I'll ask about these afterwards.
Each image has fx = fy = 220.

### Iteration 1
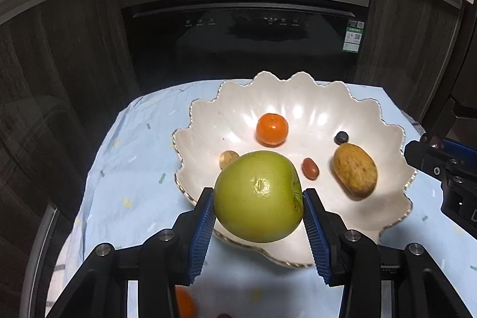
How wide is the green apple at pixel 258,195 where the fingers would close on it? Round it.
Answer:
Around 4 cm across.

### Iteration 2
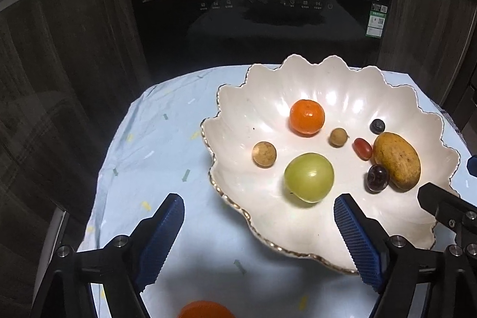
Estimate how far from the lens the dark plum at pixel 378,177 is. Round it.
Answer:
That's 21 cm.
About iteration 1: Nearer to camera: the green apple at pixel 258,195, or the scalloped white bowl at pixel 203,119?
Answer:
The green apple is closest.
